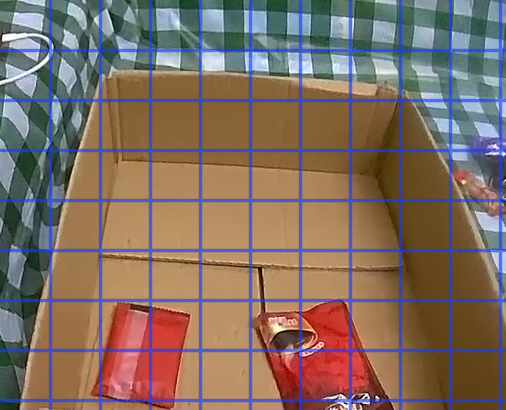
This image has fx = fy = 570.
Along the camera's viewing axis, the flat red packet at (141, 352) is 0.380 m out.
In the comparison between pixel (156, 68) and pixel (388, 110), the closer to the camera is pixel (388, 110).
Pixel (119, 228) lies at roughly 0.482 m from the camera.
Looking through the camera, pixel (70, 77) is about 0.559 m away.
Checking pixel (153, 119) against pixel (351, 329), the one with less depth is pixel (351, 329).
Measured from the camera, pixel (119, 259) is 0.455 m away.
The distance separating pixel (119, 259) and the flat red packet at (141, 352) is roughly 0.101 m.
